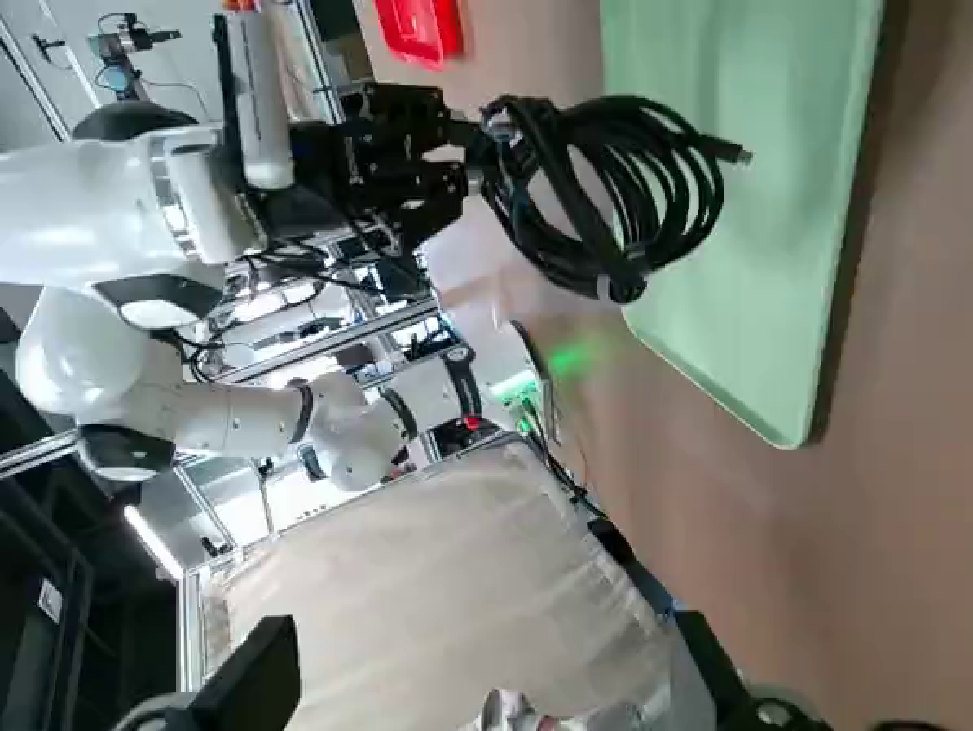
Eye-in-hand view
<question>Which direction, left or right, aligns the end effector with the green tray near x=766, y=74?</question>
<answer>right</answer>
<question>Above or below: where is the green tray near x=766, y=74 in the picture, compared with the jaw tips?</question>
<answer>above</answer>
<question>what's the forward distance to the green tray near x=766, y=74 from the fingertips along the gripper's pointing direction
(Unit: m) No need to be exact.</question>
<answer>0.27 m</answer>
